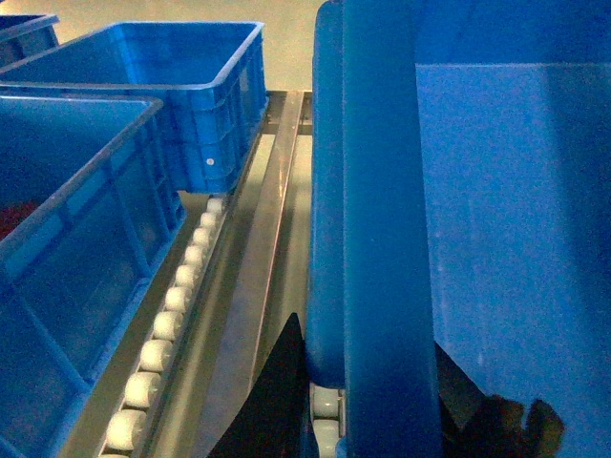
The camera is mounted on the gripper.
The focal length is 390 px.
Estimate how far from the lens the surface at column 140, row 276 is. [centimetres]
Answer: Along the camera's viewing axis, the surface at column 140, row 276 is 43.2 centimeters out.
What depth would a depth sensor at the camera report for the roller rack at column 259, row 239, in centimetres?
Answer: The camera's distance to the roller rack at column 259, row 239 comes out to 51.7 centimeters.
